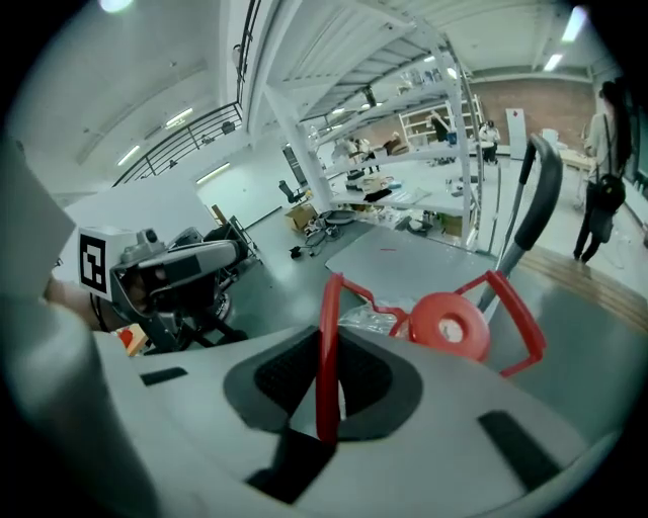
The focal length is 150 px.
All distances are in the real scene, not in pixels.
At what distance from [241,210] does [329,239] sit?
4.68 metres

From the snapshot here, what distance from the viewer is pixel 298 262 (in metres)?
1.86

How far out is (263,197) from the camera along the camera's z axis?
535.7 cm

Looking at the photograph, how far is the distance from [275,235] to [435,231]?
9.254 ft

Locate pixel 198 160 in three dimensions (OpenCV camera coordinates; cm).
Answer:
(-359.5, -261.4, 314.9)

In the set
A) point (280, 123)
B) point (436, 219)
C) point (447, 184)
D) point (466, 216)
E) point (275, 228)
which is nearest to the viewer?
point (466, 216)

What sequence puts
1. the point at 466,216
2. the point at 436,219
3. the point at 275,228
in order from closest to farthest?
the point at 466,216
the point at 436,219
the point at 275,228

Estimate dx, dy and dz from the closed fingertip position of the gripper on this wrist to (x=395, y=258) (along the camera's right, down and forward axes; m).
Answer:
(0.467, -0.018, 0.872)

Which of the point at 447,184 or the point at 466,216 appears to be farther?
the point at 447,184

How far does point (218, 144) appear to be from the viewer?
124.19 inches

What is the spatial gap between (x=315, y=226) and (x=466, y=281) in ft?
6.59

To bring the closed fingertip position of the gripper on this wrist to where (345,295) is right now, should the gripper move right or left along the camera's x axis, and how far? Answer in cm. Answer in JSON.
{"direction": "right", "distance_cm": 15.5}

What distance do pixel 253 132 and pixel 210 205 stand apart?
3046 mm

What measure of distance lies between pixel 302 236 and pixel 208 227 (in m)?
1.91

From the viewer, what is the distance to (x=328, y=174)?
2.02 metres

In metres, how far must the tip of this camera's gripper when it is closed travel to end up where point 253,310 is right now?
1.66

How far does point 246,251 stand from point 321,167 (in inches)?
68.10

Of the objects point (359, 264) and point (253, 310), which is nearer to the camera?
point (359, 264)

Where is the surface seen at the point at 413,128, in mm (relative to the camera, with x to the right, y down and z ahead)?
(3260, -4689, 4354)

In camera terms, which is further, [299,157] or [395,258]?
[299,157]

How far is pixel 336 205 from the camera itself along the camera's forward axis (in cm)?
255.4

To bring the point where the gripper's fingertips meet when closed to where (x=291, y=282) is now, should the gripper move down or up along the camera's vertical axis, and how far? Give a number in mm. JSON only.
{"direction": "down", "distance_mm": 263}

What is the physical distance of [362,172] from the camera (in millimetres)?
2110

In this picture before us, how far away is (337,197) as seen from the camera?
7.566 feet

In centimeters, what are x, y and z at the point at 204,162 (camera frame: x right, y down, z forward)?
(-356.3, -263.9, 333.3)

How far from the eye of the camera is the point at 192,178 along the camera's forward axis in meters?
3.83

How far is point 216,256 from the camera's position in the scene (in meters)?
0.14
